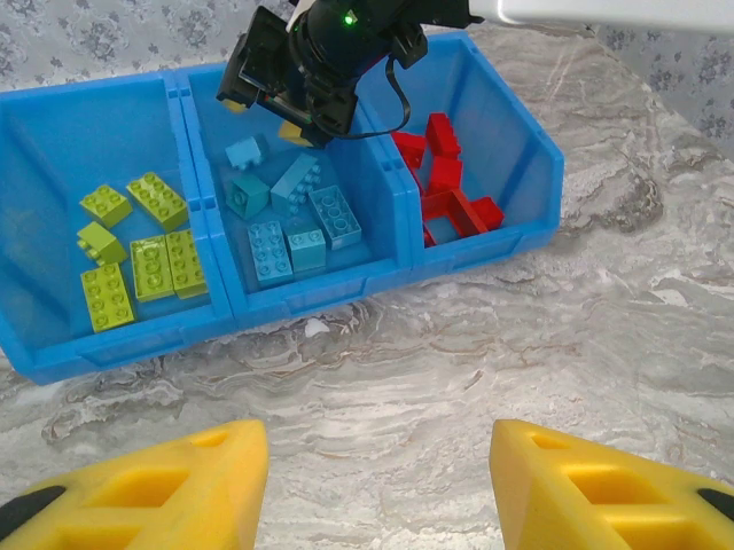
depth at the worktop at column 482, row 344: 41.3 centimetres
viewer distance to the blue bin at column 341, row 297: 39.0 centimetres
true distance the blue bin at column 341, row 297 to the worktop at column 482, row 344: 13.7 centimetres
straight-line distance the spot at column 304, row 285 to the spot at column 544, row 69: 52.6 centimetres
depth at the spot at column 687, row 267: 48.1 centimetres
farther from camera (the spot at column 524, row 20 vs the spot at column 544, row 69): the spot at column 544, row 69
